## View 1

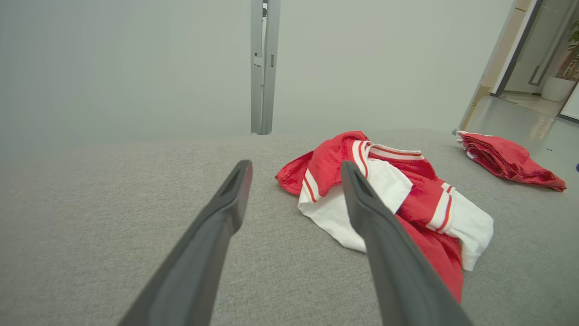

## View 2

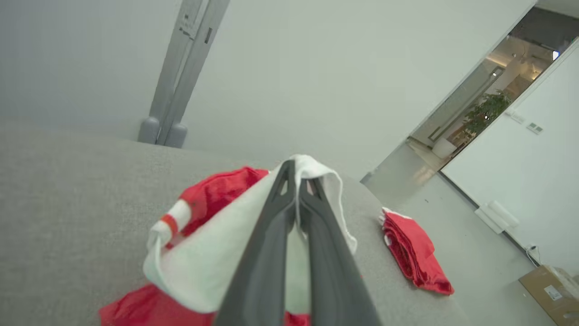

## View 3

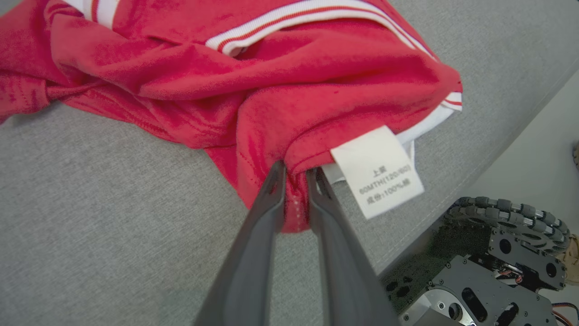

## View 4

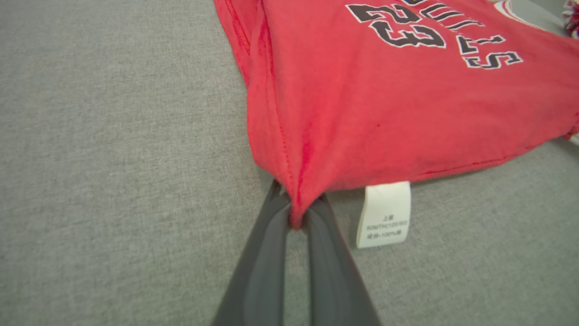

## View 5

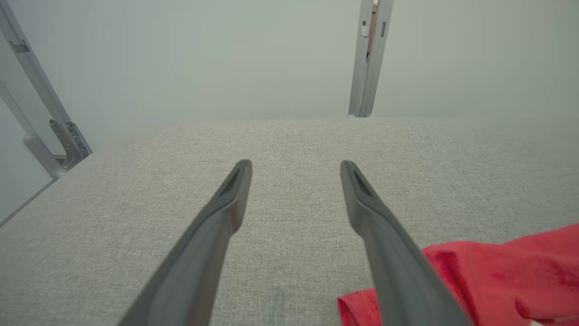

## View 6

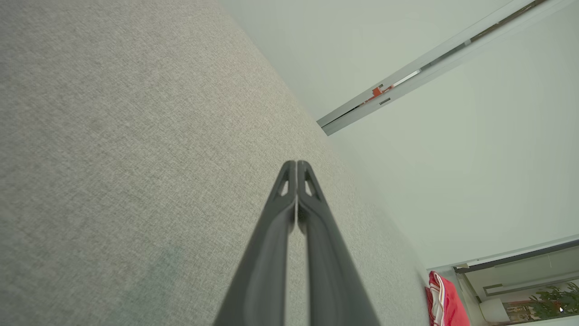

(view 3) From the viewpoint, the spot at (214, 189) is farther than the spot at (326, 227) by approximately 7.5 cm.
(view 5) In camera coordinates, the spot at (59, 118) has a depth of 73.9 cm.
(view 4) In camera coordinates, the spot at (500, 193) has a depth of 14.3 cm.
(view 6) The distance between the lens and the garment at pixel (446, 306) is 47.2 cm.
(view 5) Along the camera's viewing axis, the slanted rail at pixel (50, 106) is 71.3 cm out.
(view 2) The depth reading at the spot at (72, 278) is 15.8 cm.
